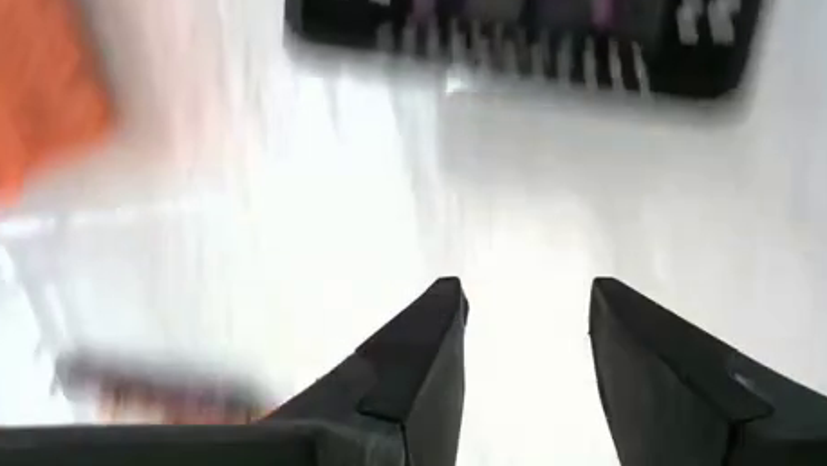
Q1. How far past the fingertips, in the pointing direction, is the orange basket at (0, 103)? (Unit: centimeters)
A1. 7.4 centimeters

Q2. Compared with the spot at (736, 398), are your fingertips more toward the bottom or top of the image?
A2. top

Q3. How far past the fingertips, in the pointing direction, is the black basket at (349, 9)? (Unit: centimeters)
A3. 6.9 centimeters

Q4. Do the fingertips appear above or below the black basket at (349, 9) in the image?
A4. below

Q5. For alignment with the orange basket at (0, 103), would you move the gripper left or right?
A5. left

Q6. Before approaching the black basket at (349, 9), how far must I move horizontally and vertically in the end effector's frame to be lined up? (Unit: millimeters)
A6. 44 millimeters left and 51 millimeters up

